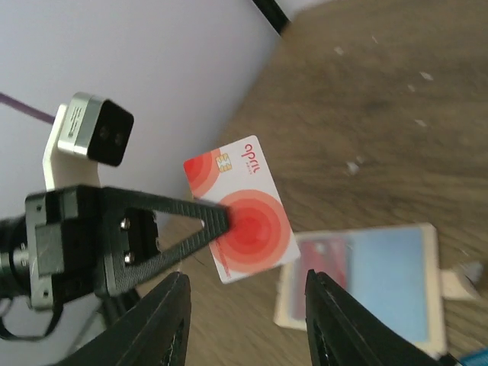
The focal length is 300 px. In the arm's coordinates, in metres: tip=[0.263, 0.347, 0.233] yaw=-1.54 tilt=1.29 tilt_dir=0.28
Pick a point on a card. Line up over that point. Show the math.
Card: at (231, 177)
Going straight down, the gripper lands: below the picture
Gap right in the picture ≈ -0.039 m
Gap up in the picture ≈ 0.097 m
Picture right, in the arm's axes = (cos(yaw), sin(yaw)) = (cos(-1.54), sin(-1.54)) = (0.031, -1.000)
Picture up, in the arm's axes = (-sin(yaw), cos(yaw)) = (1.000, 0.031)
Move = gap right · picture right + gap up · picture up = -0.039 · (0.031, -1.000) + 0.097 · (1.000, 0.031) = (0.096, 0.042) m
Target = tip + move = (0.263, 0.347) + (0.096, 0.042) = (0.359, 0.389) m
Length of the move = √(0.096² + 0.042²) = 0.105 m
Lined up before moving (within 0.02 m)? 0.105 ≥ 0.02, so no
